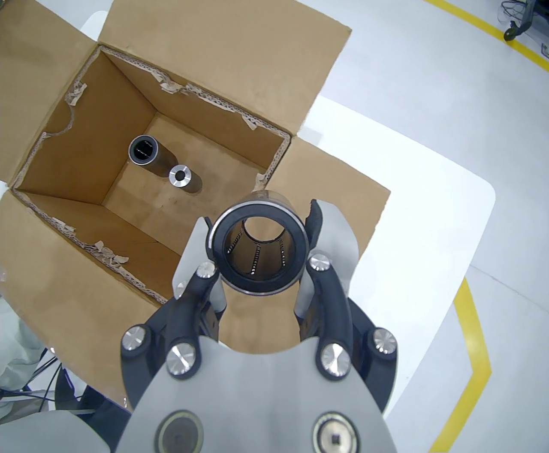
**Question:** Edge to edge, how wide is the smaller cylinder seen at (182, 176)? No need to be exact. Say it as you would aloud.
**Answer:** thirty-four millimetres

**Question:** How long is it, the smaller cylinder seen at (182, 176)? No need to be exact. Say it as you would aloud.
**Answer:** fifty-seven millimetres

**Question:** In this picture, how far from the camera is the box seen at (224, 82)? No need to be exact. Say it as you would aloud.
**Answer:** two hundred twenty-five millimetres

